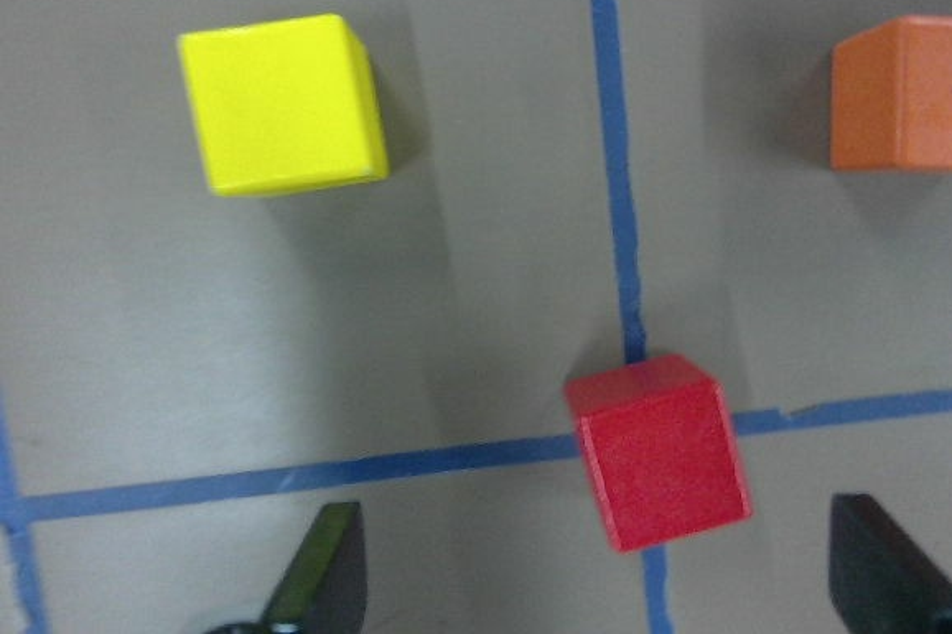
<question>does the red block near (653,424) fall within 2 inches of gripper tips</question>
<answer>Nope</answer>
